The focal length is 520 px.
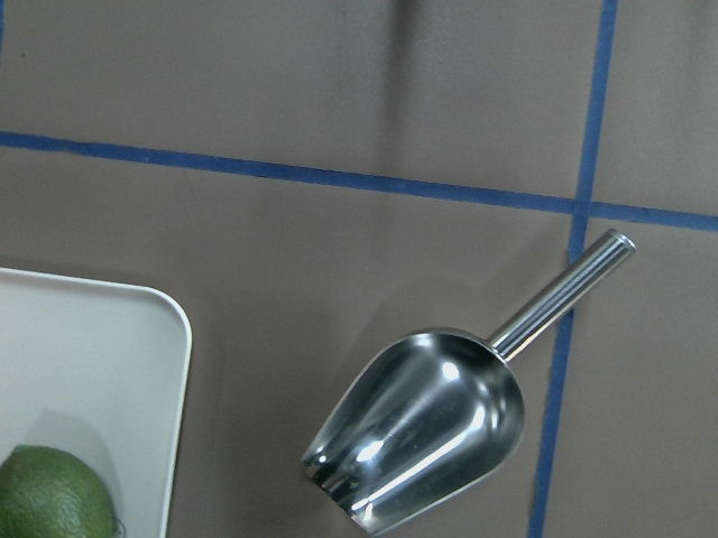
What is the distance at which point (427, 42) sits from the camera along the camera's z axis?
0.339m

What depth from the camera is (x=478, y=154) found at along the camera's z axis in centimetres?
34.0

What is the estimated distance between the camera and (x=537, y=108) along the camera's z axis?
13.32 inches

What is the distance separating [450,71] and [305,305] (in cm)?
18.1

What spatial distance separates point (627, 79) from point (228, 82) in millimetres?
261

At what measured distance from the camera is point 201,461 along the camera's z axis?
0.350 metres

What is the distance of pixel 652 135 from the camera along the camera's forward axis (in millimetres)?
337

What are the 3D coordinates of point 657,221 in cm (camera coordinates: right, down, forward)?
(19.4, -3.0, 33.8)

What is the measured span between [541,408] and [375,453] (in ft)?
0.378

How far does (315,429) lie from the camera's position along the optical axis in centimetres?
34.7

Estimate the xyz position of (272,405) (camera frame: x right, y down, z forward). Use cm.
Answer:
(-5.9, 9.2, 34.7)

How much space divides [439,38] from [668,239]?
19.9 centimetres

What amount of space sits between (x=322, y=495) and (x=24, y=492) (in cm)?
17.8

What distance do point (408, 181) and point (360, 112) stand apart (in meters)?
0.055

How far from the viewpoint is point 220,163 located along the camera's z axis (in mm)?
345

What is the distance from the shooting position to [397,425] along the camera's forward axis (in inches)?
12.32

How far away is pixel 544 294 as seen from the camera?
0.966 ft

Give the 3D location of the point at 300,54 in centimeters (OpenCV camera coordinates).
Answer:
(-4.0, -14.1, 34.2)
